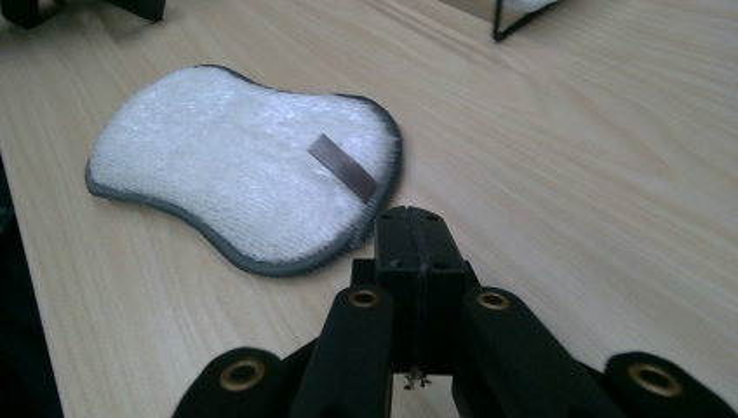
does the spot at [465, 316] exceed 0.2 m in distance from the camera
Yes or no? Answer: No.
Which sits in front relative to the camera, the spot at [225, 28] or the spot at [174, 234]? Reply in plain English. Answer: The spot at [174, 234] is the nearer one.
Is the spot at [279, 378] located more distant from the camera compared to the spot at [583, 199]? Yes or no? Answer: No.
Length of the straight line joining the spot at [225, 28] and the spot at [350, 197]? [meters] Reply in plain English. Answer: My estimate is 0.195 m.
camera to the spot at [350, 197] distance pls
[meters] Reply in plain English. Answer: The spot at [350, 197] sits about 0.160 m away.
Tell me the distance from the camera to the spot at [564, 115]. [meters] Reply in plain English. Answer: It's about 0.179 m away.
